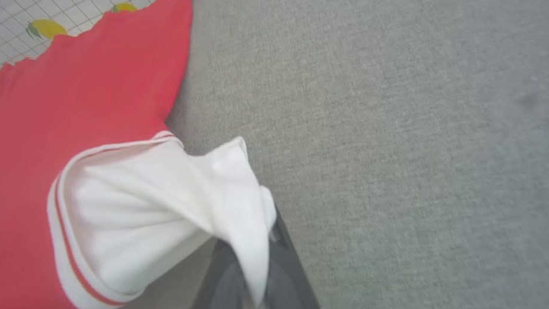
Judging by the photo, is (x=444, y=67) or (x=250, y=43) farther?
(x=250, y=43)

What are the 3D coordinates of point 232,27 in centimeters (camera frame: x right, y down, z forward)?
(-3.8, -11.4, 26.9)

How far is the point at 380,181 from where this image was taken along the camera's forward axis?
16.3 cm

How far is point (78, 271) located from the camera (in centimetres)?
10.0

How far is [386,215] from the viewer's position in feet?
0.504

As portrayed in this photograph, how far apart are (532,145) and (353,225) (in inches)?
3.81

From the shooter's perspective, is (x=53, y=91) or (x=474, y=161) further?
(x=53, y=91)

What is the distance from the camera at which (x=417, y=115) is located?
177mm

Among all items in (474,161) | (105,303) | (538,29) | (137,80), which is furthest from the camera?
(137,80)

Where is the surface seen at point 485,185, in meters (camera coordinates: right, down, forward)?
(0.103, 0.015, 0.151)

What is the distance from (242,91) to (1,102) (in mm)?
317

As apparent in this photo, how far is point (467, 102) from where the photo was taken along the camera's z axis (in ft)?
0.574

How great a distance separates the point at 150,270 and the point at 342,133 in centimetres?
13.0

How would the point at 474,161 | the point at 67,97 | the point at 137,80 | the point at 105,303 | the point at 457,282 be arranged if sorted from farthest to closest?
the point at 67,97 > the point at 137,80 > the point at 474,161 > the point at 457,282 > the point at 105,303

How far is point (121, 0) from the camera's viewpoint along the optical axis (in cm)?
82.1

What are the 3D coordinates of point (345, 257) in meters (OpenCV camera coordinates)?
(0.036, 0.052, 0.149)

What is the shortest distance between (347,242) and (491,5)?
0.186 meters

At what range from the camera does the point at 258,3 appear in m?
0.281

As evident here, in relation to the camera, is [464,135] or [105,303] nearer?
[105,303]

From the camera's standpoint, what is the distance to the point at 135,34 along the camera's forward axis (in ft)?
0.915

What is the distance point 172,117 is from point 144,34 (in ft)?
0.351

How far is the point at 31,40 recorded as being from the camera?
87.0 centimetres

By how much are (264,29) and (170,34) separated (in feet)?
0.294
